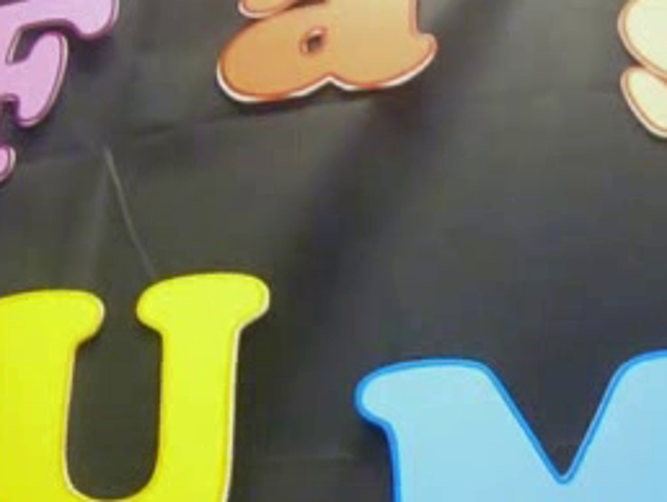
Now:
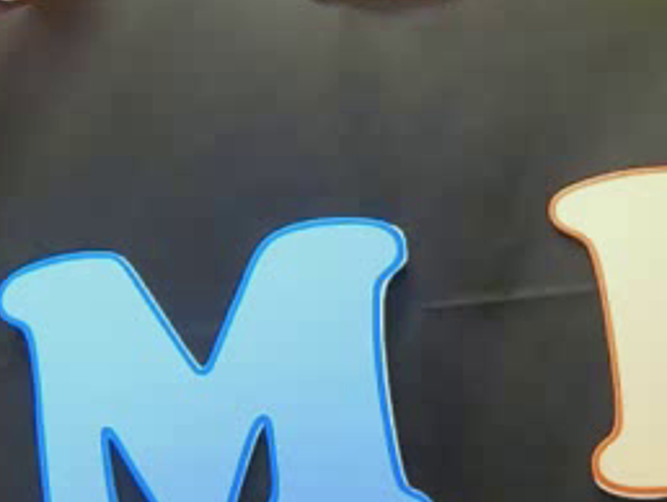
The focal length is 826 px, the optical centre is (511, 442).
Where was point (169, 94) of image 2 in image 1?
[523, 212]
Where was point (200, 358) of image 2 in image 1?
[561, 468]
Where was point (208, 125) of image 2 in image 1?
[563, 247]
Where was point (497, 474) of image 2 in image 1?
out of view
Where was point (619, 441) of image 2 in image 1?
out of view
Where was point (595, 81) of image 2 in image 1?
out of view
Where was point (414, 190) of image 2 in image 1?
out of view
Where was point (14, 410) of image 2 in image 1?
out of view
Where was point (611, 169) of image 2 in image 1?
out of view
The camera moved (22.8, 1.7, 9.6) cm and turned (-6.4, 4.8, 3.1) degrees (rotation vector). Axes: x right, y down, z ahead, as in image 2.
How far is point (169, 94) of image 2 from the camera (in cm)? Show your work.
Match in image 1: (523, 212)
Lens distortion: too large to triangulate
Estimated depth ≈ 60.6 cm
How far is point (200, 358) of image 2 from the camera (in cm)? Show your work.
Match in image 1: (561, 468)
Lens distortion: too large to triangulate
Estimated depth ≈ 61.4 cm
